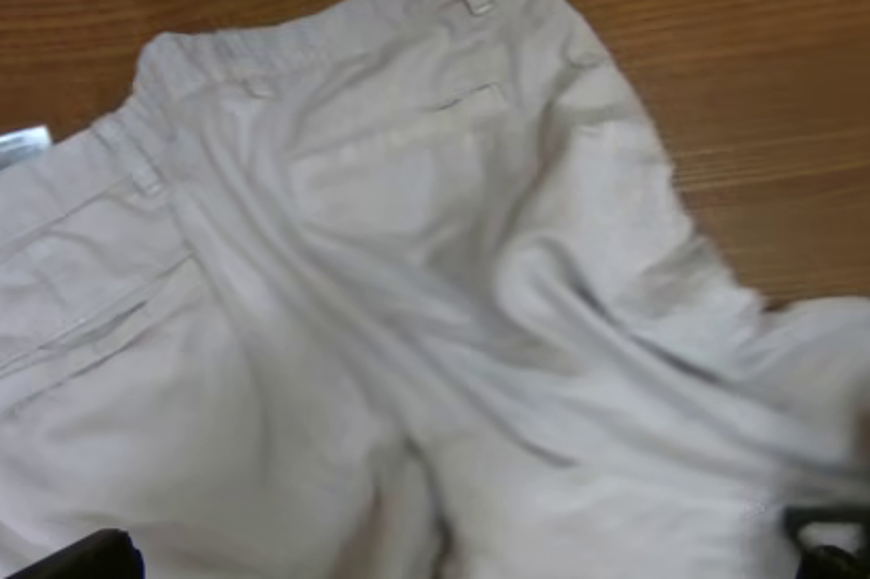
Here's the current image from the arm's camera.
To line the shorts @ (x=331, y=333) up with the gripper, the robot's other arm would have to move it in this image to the right.
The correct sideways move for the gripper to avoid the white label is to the right.
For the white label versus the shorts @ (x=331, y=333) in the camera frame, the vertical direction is up.
